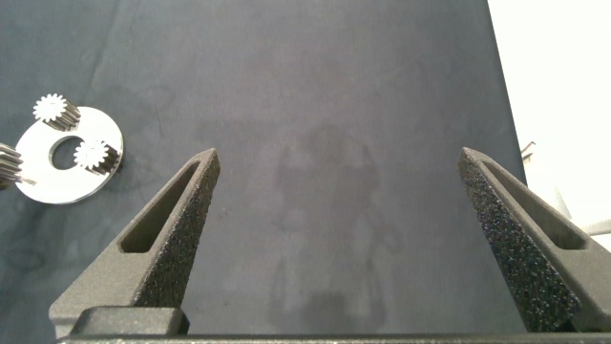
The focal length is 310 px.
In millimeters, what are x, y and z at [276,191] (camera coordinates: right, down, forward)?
(-43, 25, 402)

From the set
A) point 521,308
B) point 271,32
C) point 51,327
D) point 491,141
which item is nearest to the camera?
point 521,308

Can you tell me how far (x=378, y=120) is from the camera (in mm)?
436

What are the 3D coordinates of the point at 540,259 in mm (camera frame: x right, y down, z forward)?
(58, 22, 78)

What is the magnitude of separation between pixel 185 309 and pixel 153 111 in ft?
0.894

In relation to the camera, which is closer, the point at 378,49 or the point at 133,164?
the point at 133,164

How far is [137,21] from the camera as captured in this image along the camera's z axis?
49.9cm

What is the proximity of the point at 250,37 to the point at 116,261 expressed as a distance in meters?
0.475

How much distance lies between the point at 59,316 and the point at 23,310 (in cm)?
42.4

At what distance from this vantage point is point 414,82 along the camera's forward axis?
1.499ft

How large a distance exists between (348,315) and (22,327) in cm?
36.9

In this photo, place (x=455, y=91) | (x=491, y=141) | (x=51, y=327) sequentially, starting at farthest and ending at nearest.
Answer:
(x=455, y=91), (x=491, y=141), (x=51, y=327)

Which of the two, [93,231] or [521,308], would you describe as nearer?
[521,308]

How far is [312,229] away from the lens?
0.386 meters

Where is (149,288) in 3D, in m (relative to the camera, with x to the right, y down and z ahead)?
(-0.037, 0.027, 0.072)

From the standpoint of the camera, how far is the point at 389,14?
0.501 metres

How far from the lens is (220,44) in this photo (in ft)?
1.579

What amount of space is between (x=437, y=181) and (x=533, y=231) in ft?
1.121

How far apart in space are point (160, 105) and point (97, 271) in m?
0.426

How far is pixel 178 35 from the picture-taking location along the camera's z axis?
0.487 metres

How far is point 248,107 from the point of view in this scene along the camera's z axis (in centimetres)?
44.4

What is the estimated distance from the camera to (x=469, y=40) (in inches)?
18.99

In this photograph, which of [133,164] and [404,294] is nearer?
[404,294]
